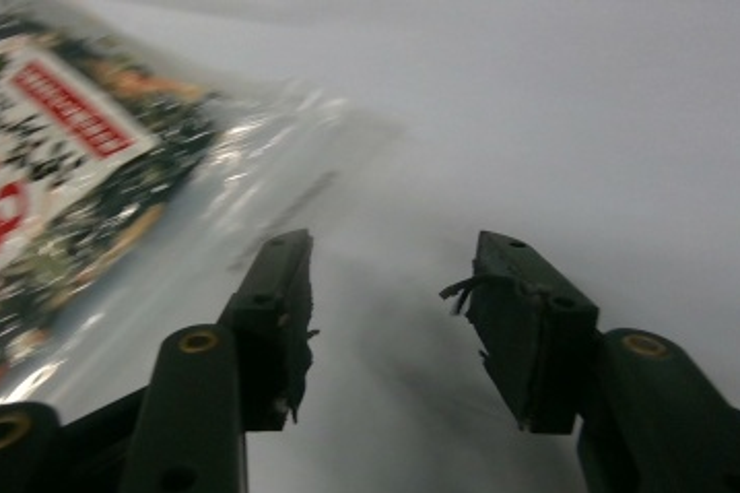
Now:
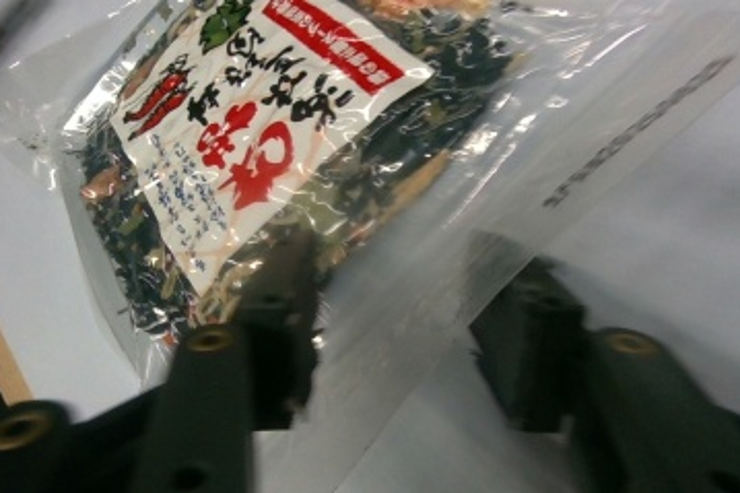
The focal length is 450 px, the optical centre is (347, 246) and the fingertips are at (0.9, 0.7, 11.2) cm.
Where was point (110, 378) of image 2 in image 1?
out of view
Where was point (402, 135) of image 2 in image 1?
[124, 193]
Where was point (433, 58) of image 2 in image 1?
[160, 131]
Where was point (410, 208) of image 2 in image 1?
[129, 253]
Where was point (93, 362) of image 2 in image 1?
out of view
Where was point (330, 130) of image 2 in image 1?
[65, 189]
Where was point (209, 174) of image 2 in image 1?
out of view
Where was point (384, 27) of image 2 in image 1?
[120, 104]
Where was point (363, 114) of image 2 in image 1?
[95, 175]
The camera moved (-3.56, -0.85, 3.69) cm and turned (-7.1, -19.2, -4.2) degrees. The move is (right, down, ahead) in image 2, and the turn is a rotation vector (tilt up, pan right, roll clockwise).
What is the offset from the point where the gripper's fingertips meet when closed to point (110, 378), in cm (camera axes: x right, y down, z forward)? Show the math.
In image 1: out of view, so can't triangulate
Estimated depth ~ 16.2 cm
Right of the camera = (x - centre x) * depth / focal length = (110 - 347) * 16.2 / 450 = -8.5 cm
Down from the camera = (y - centre y) * depth / focal length = (378 - 246) * 16.2 / 450 = 4.8 cm
From the fingertips = (right, down, depth) - fingertips = (-8.5, 4.8, 16.2) - (0.9, 0.7, 11.2) = (-9.4, 4.1, 5.0) cm
Would closing now pinch that exact spot? no
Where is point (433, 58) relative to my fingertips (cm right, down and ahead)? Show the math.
In image 1: (160, 131)
Lens distortion: small
With the camera's turn undone = (160, 131) rotated by (7.1, 19.2, 4.2) degrees = (327, 72)
Disparity in x = 327 - 433 = -106 px
Pixels from centre = 327 - 347 = -20 px
Depth = (focal length * move right - pixels from centre * move ahead) / disparity = (450 * (-3.56) - (-20) * 3.69) / (-106) = (-1602 - (-73.8)) / (-106) = -1528.2 / (-106) = 14.4 cm
Right of the camera = (x - centre x) * depth / focal length = (433 - 347) * 14.4 / 450 = 2.8 cm
Down from the camera = (y - centre y) * depth / focal length = (58 - 246) * 14.4 / 450 = -6.0 cm
From the fingertips = (right, down, depth) - fingertips = (2.8, -6.0, 14.4) - (0.9, 0.7, 11.2) = (1.9, -6.7, 3.2) cm
Would closing now pinch that exact spot? no
